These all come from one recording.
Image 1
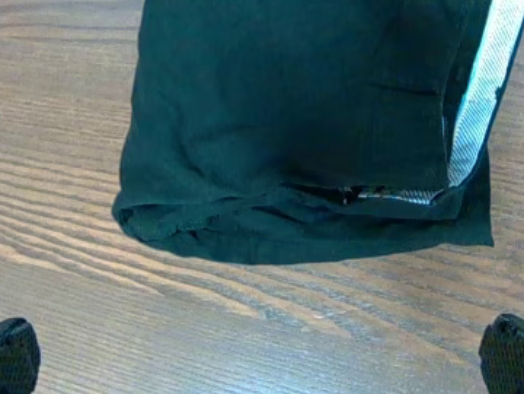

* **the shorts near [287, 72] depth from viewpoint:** 31.1 centimetres
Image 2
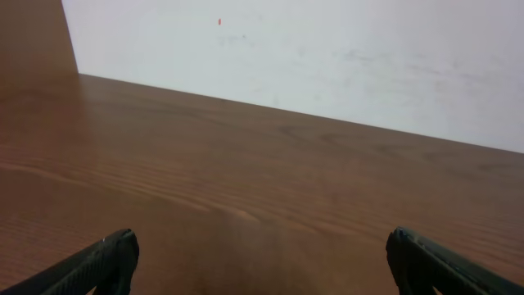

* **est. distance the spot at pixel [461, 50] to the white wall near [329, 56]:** 25.2 centimetres
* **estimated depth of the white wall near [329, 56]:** 54.5 centimetres
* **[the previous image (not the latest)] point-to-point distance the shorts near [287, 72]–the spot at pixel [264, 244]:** 11.9 centimetres
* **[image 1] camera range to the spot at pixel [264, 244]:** 33.5 centimetres
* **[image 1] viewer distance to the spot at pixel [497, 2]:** 30.7 centimetres
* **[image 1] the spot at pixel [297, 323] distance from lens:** 32.6 centimetres
